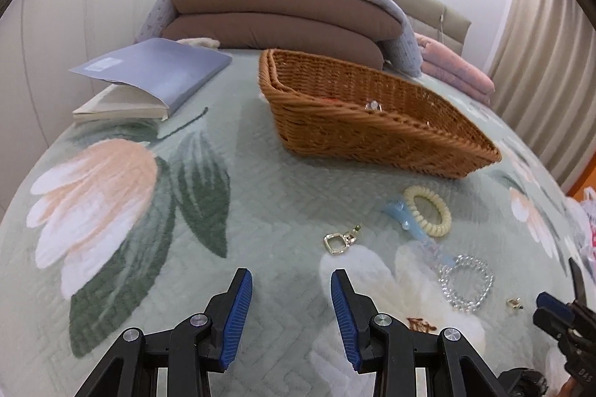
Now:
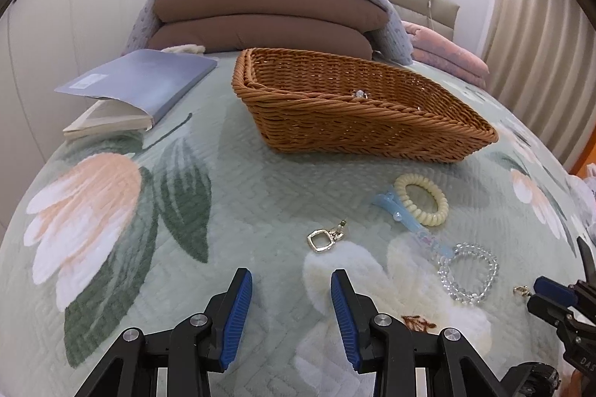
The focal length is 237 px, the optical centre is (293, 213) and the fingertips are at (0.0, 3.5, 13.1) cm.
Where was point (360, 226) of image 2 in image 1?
[371, 232]
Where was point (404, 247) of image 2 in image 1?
[410, 254]
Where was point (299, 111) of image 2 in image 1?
[324, 118]
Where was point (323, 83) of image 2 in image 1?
[338, 90]
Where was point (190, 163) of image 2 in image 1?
[208, 157]
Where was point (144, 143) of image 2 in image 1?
[160, 133]
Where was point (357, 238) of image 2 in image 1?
[368, 243]
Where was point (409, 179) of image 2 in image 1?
[417, 191]
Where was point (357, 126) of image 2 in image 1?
[374, 137]
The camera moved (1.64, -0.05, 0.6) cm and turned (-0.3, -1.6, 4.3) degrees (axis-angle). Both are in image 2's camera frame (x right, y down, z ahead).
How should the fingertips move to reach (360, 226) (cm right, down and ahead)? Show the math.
Match in image 1: (371, 232)
Lens distortion: small
Corrected for the turn = (371, 232) rotated by (0.3, 1.6, -4.3) degrees = (380, 225)
Parallax in x = 380 - 360 = 20 px
Pixels from centre = 380 - 293 = 87 px
Depth = (focal length * move right - pixels from centre * move ahead) / parallax = (237 * 1.64 - 87 * 0.6) / 20 = (388.68 - 52.2) / 20 = 336.48 / 20 = 16.8 cm
Right of the camera = (x - centre x) * depth / focal length = (360 - 293) * 16.8 / 237 = 4.7 cm
Down from the camera = (y - centre y) * depth / focal length = (226 - 213) * 16.8 / 237 = 0.9 cm
Offset = (right, down, depth) - fingertips = (4.7, 0.9, 16.8) - (0.0, 3.5, 13.1) = (4.7, -2.6, 3.7) cm
Would closing now pinch that exact spot? no
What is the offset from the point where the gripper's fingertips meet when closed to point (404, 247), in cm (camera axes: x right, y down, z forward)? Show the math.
Match in image 1: (410, 254)
Lens distortion: too large to triangulate
Depth by eye: about 15.3 cm
Right of the camera: about 7.8 cm
Down from the camera: about 2.4 cm
Offset = (right, down, depth) - fingertips = (7.8, 2.4, 15.3) - (0.0, 3.5, 13.1) = (7.8, -1.1, 2.2) cm
Would closing now pinch that exact spot? no
